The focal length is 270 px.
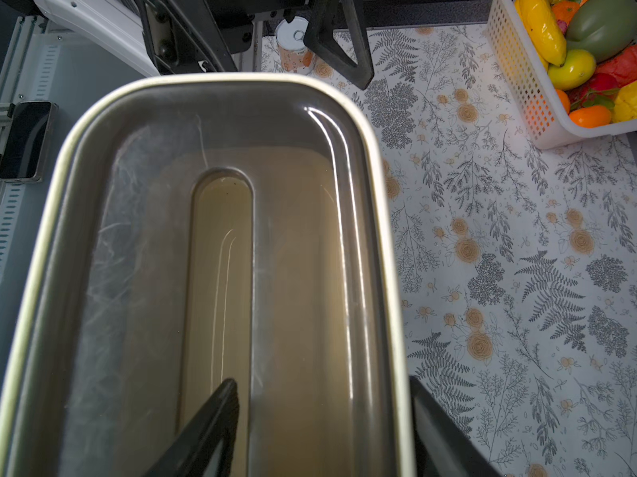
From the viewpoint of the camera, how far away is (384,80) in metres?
0.557

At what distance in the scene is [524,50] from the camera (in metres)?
0.462

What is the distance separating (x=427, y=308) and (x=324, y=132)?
0.409 meters

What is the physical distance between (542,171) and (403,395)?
1.938ft

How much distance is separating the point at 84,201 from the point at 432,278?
1.524ft

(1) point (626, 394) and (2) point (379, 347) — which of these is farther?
(1) point (626, 394)

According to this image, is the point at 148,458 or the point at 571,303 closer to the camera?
the point at 148,458

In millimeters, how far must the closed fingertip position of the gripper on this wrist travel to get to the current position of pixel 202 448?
40

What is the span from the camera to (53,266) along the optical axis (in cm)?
9.2

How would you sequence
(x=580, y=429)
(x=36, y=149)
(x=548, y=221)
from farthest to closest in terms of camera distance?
(x=36, y=149)
(x=548, y=221)
(x=580, y=429)

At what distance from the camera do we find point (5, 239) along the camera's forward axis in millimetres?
498

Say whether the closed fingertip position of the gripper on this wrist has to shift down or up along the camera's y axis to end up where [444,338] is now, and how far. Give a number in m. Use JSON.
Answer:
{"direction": "down", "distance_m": 0.102}

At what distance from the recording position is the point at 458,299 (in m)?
0.451

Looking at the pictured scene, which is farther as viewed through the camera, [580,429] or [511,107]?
[511,107]

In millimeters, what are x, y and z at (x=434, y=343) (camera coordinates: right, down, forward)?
(188, 160, 436)

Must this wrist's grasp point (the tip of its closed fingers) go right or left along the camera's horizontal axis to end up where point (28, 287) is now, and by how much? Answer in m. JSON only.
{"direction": "left", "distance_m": 0.097}

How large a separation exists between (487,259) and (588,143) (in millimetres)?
300

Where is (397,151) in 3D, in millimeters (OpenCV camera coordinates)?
(152, -157, 519)

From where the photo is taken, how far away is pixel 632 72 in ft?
1.513

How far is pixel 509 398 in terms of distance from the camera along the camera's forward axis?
0.414 meters

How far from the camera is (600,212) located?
47.7cm

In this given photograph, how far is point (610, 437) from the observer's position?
39.7cm

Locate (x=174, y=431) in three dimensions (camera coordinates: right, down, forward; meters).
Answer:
(-0.065, 0.081, 0.119)

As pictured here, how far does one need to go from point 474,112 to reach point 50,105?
0.869 metres

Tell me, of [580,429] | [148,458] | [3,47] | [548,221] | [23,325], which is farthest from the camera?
[3,47]

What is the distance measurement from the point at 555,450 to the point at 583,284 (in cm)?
24.6

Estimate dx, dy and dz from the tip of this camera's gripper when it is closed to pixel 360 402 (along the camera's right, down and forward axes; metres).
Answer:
(0.016, 0.005, 0.003)
